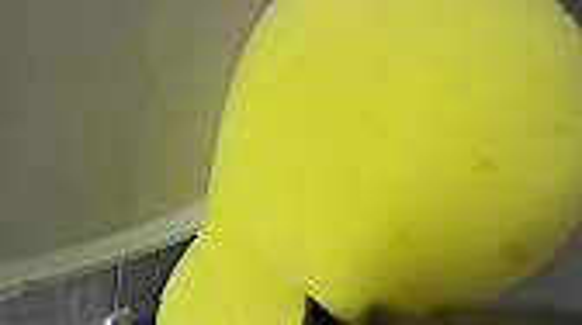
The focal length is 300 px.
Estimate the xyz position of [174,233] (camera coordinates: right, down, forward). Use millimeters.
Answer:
(-70, 44, 197)

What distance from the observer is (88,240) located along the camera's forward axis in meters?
0.18

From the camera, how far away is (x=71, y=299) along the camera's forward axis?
563 millimetres

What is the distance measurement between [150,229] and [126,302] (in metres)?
0.60

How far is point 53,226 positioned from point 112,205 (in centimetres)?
3.1

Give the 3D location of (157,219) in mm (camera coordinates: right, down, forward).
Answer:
(-82, 36, 197)

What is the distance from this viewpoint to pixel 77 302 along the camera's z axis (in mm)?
577

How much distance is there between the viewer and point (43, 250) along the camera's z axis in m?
0.17

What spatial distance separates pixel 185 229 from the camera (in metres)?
0.20

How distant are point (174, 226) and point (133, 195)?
3.3cm

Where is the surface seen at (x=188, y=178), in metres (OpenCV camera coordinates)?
(-0.062, 0.009, 0.201)

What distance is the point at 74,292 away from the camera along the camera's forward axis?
558mm

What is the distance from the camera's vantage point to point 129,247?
7.35 inches

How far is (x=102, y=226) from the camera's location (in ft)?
0.60

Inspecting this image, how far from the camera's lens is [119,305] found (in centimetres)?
65.4
